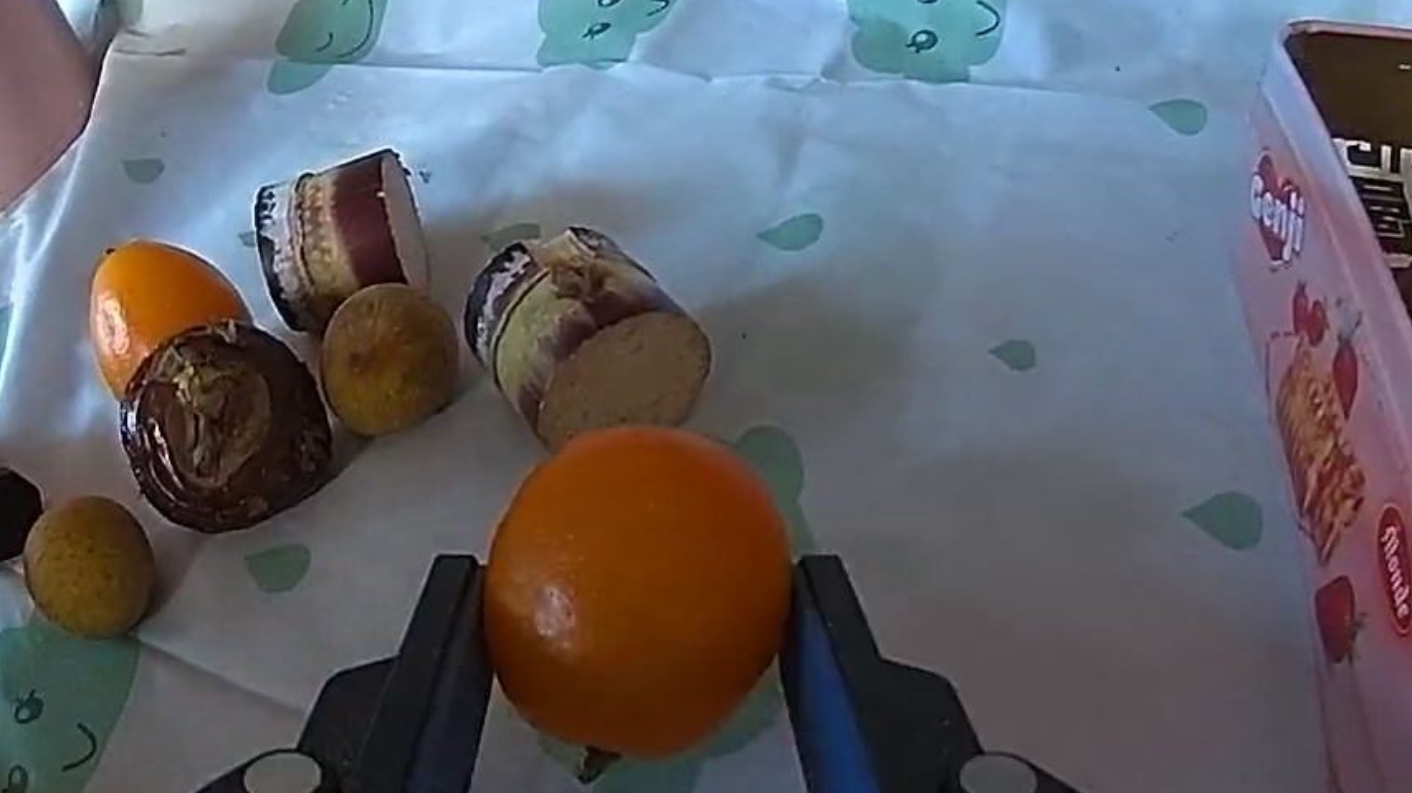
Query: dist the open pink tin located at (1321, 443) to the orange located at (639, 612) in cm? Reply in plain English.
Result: Around 10.8cm, point to point.
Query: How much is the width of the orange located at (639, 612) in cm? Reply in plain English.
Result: I'd estimate 3.3cm.
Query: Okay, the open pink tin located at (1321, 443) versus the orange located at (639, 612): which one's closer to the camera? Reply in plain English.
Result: The orange is nearer the lens.
